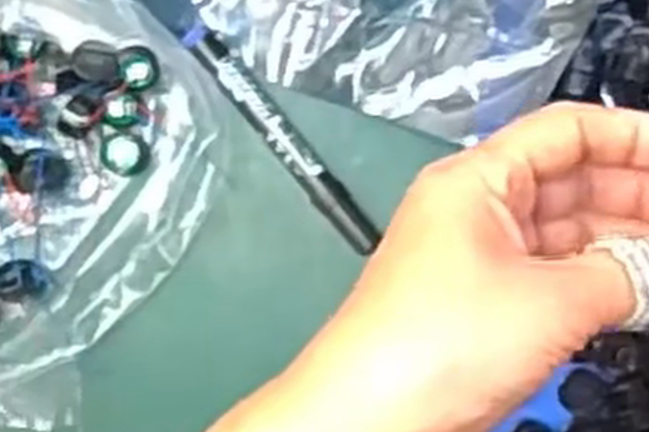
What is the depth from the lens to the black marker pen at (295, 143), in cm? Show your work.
Opposite edges: (196, 33), (374, 250)
Real size across the view: about 13.1 cm
Apparent size = sqrt((374 - 196)^2 + (250 - 33)^2) = 281 px
Focal length: about 1180 px
Distance = focal length * real size / apparent size = 1180 * 13.1 / 281 = 55.0 cm
